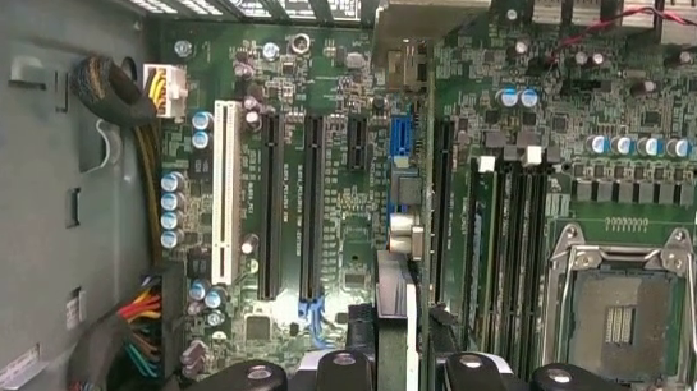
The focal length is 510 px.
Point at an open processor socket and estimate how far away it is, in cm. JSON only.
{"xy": [626, 311], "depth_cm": 25.3}
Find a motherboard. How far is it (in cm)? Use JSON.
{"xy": [351, 197], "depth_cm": 24.7}
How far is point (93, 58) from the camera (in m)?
0.184
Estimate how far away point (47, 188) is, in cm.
17.1
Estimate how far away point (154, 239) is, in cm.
24.3
